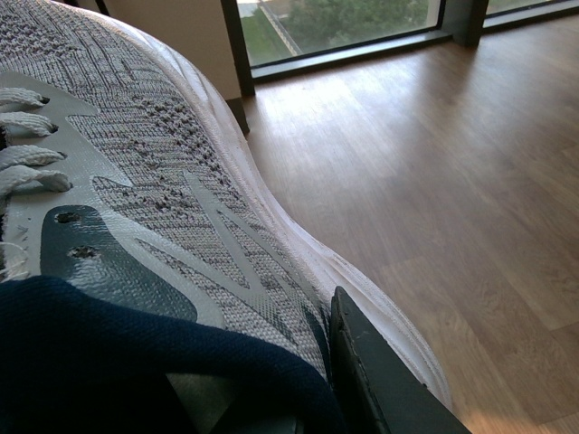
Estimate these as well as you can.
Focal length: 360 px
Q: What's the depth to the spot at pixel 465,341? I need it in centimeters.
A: 60.1 cm
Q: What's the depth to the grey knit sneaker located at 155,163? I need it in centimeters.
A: 10.1 cm
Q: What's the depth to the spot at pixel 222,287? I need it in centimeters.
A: 7.3 cm
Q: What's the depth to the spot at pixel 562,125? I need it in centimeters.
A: 99.0 cm
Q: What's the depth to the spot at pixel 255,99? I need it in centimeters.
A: 129.1 cm
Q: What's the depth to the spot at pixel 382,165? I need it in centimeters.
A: 94.1 cm
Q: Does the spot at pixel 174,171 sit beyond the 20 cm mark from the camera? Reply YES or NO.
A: NO
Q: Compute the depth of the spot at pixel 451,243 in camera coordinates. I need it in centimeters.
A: 74.6 cm
